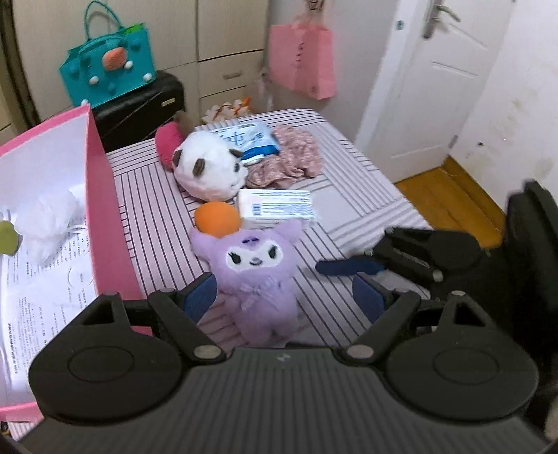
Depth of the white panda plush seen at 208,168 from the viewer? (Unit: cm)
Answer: Looks like 24.1cm.
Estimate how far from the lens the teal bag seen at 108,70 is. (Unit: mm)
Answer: The teal bag seen at 108,70 sits about 558mm away.
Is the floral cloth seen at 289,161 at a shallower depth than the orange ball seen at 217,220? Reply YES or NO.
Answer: NO.
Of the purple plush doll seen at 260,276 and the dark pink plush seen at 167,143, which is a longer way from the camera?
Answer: The dark pink plush, I'd say.
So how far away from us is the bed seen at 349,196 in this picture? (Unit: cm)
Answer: Maybe 33.1cm.
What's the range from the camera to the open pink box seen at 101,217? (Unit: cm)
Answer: I'd estimate 16.6cm.
